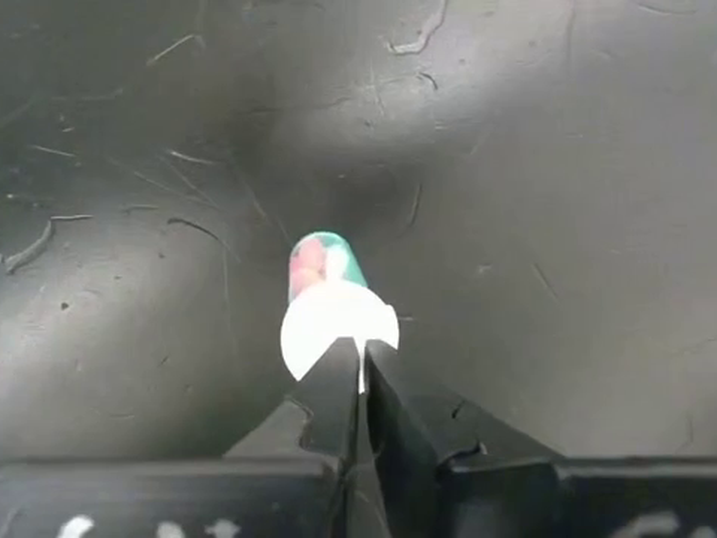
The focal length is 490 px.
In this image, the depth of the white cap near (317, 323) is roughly 4.4 in.
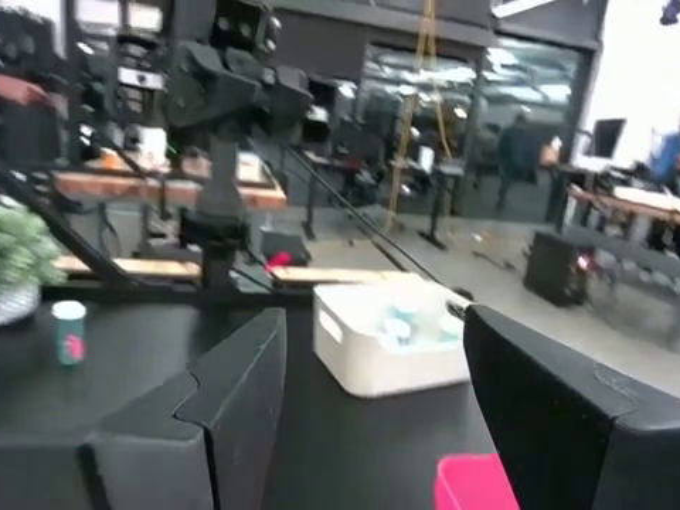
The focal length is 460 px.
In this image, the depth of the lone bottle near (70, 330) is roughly 19.5 in.
